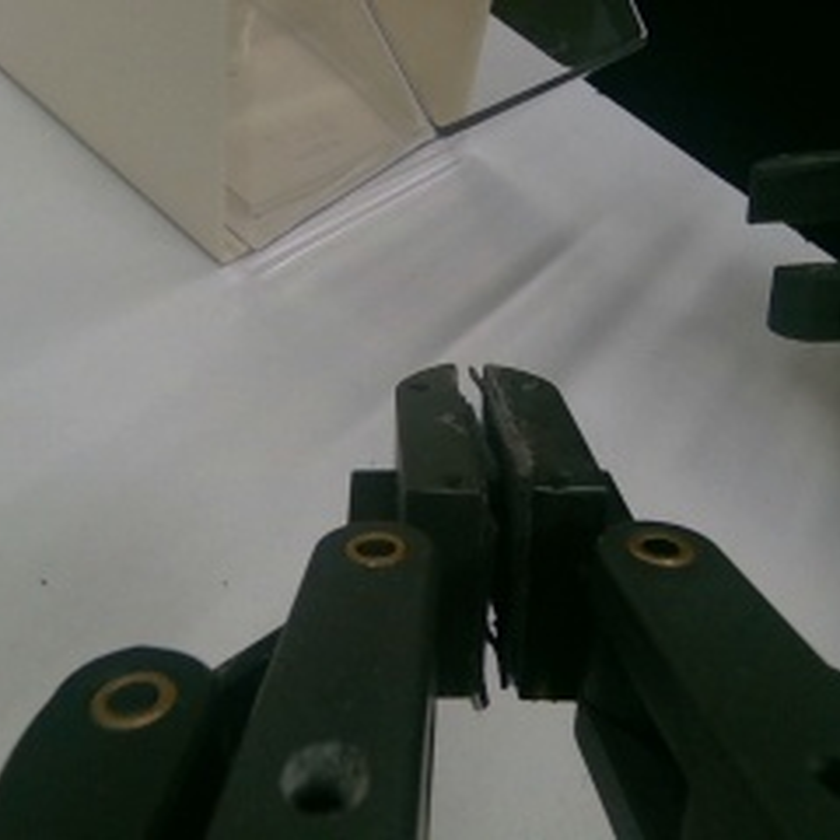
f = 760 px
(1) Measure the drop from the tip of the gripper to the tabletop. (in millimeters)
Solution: 82 mm
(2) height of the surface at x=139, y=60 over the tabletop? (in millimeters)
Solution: 44 mm
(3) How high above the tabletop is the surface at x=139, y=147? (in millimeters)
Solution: 18 mm
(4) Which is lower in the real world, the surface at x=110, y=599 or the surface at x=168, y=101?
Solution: the surface at x=110, y=599
